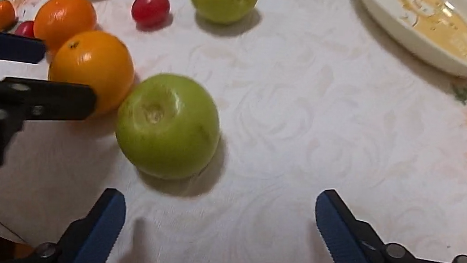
the green apple at pixel (167, 124), width
Use inches.
1.9

What is the direct line distance between the green apple at pixel (167, 124) and the red cherry tomato at pixel (151, 7)? Use inches.
5.2

Which would the camera see as farther away: the red cherry tomato at pixel (151, 7) or the orange at pixel (97, 60)?
red cherry tomato

